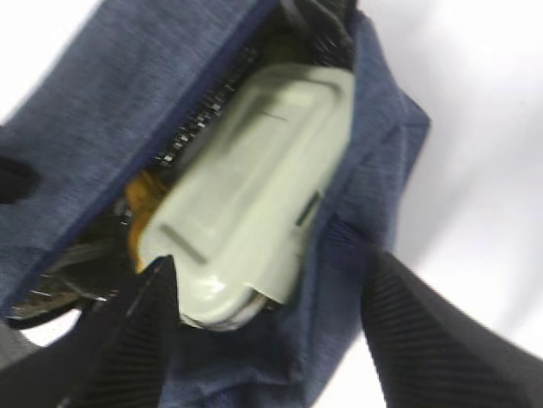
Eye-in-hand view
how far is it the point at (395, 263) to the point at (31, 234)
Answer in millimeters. Close to 162 millimeters.
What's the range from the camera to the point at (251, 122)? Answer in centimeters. The depth is 19.8 centimeters.
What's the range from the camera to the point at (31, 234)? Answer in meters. Close to 0.192 meters.
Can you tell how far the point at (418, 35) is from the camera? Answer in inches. About 11.8 inches.
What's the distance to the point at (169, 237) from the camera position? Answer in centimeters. Its depth is about 20.3 centimeters.
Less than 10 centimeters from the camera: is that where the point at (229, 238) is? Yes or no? no
